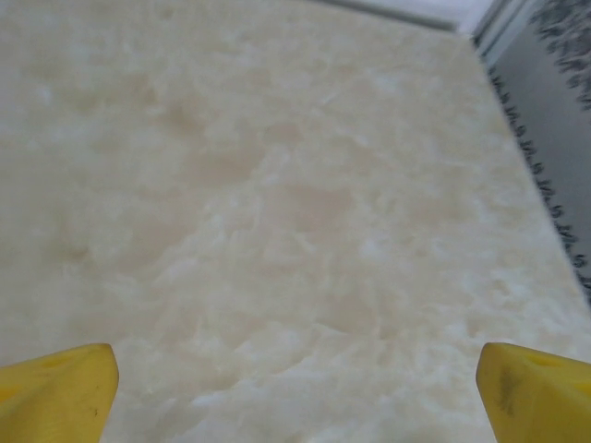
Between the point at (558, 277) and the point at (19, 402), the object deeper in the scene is the point at (558, 277).
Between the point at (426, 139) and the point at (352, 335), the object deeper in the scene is the point at (426, 139).
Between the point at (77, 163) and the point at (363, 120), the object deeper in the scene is the point at (363, 120).
